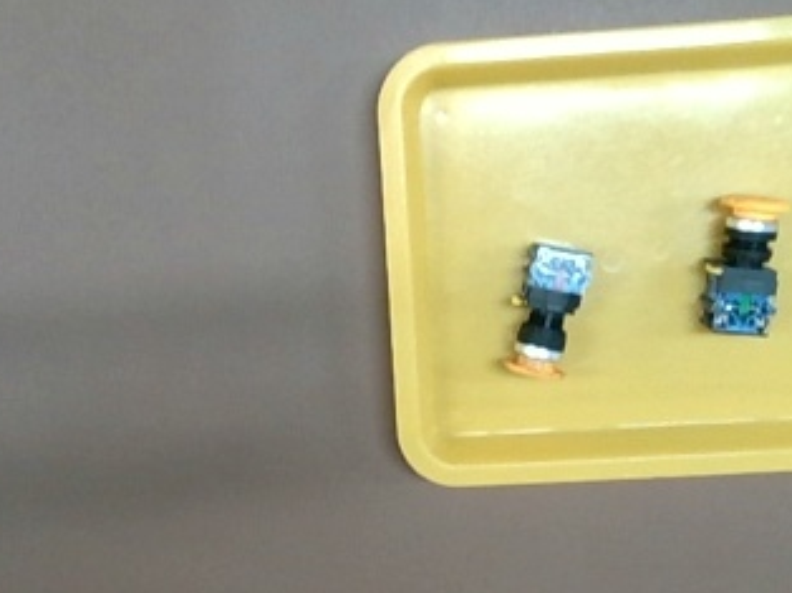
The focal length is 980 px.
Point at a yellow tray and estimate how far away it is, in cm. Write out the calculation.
Position in the image: (591, 140)
Edges: (673, 28), (697, 472)
Size in the image = sqrt((697 - 673)^2 + (472 - 28)^2) = 445 px
True size: about 26.2 cm
Depth = focal length * true size / size in the image = 980 * 26.2 / 445 = 57.7 cm
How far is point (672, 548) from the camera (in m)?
0.63
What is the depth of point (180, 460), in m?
0.64
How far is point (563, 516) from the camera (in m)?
0.63
